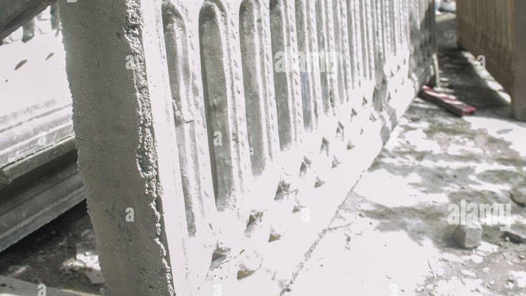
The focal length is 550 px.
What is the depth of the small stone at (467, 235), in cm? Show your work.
Opposite edges: (452, 236), (482, 236)
Physical size ≈ 16.0 cm
Size in the image = 482 - 452 = 30 px
Distance from the camera = focal length * physical size / size in the image = 550 * 16.0 / 30 = 293.3 cm
